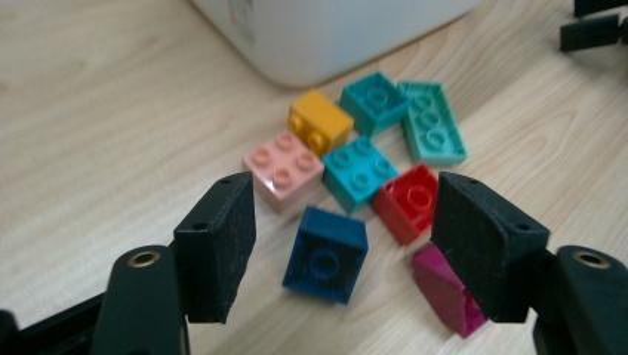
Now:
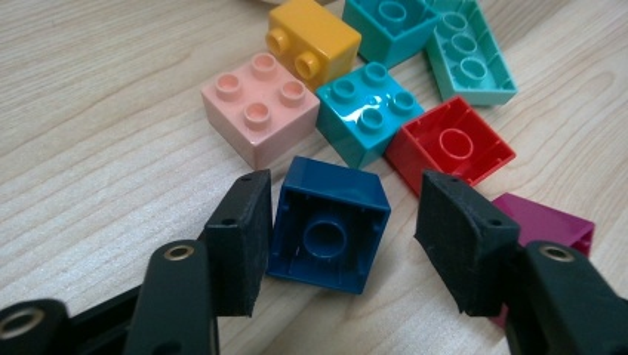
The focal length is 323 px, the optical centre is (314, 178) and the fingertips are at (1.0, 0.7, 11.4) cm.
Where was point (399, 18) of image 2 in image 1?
[381, 102]
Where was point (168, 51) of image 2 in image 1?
[212, 122]
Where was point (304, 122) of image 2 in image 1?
[312, 181]
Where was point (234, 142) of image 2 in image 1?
[266, 198]
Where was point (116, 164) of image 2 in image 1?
[179, 210]
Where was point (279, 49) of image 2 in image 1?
[295, 128]
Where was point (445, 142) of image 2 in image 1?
[411, 197]
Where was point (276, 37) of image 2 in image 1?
[294, 122]
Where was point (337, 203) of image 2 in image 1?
[333, 242]
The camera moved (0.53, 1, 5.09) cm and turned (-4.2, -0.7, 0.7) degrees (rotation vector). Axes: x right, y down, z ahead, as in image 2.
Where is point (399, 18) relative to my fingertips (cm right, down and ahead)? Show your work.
Match in image 1: (381, 102)
Lens distortion: small
Without the rotation = (381, 102) rotated by (4.2, 0.7, -0.7) degrees = (385, 75)
Parallax in y = 75 − 18 = 57 px
Pixels from centre = 75 − 178 = -103 px
Depth = (focal length × move down − pixels from centre × move ahead) / parallax = (323 × 1 − (-103) × 5.09) / 57 = (323 − (-524.27)) / 57 = 847.27 / 57 = 14.9 cm
Right of the camera = (x − centre x) × depth / focal length = (399 − 314) × 14.9 / 323 = 3.9 cm
Down from the camera = (y − centre y) × depth / focal length = (18 − 178) × 14.9 / 323 = -7.4 cm
From the fingertips = (right, down, depth) − fingertips = (3.9, -7.4, 14.9) − (1.0, 0.7, 11.4) = (2.9, -8.1, 3.5) cm
Between the fingers? no
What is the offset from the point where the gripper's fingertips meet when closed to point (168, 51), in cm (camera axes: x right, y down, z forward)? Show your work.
Match in image 1: (212, 122)
Lens distortion: small
Without the rotation = (212, 122) rotated by (4.2, 0.7, -0.7) degrees = (214, 99)
Parallax in y = 99 − 51 = 48 px
Pixels from centre = 99 − 178 = -79 px
Depth = (focal length × move down − pixels from centre × move ahead) / parallax = (323 × 1 − (-79) × 5.09) / 48 = (323 − (-402.11)) / 48 = 725.11 / 48 = 15.1 cm
Right of the camera = (x − centre x) × depth / focal length = (168 − 314) × 15.1 / 323 = -6.8 cm
Down from the camera = (y − centre y) × depth / focal length = (51 − 178) × 15.1 / 323 = -5.9 cm
From the fingertips = (right, down, depth) − fingertips = (-6.8, -5.9, 15.1) − (1.0, 0.7, 11.4) = (-7.8, -6.6, 3.7) cm
Between the fingers? no
